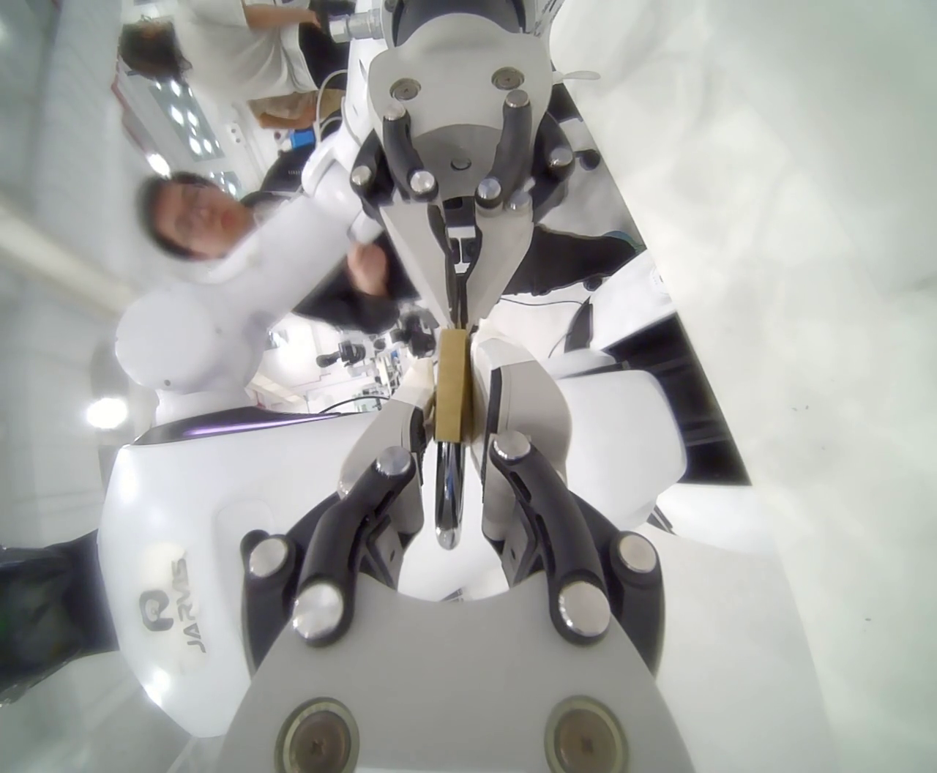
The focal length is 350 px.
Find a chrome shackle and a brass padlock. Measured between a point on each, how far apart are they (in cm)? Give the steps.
Chrome shackle: pixel (447, 498), depth ≈ 10.3 cm
Brass padlock: pixel (453, 383), depth ≈ 10.6 cm
Difference across the image ≈ 3.3 cm
Depth difference = 10.6 − 10.3 = 0.3 cm
Straight-line distance = √(difference across the image² + depth difference²) = √(3.3² + 0.3²) = 3.3 cm
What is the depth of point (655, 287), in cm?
63.5
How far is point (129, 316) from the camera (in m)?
0.342
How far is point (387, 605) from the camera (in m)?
0.059
